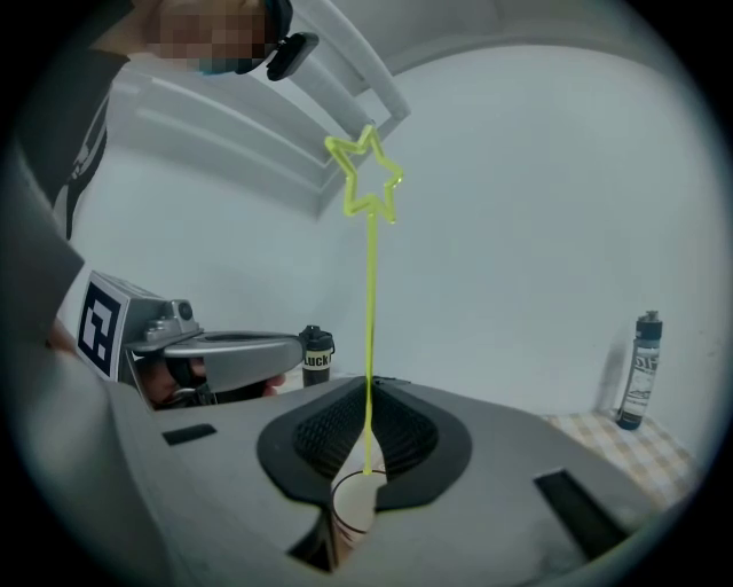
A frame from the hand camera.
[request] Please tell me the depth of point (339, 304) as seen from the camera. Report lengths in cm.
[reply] 68.7 centimeters
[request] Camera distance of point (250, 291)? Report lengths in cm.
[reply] 59.6 centimeters
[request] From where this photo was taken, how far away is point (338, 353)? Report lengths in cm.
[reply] 66.9 centimeters
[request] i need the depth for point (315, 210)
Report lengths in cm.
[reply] 83.3 centimeters
